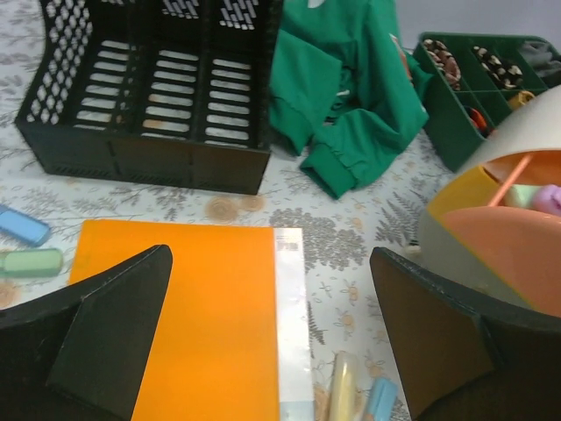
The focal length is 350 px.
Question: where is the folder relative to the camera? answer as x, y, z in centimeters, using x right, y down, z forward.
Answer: (-6.0, 14.8, 33.3)

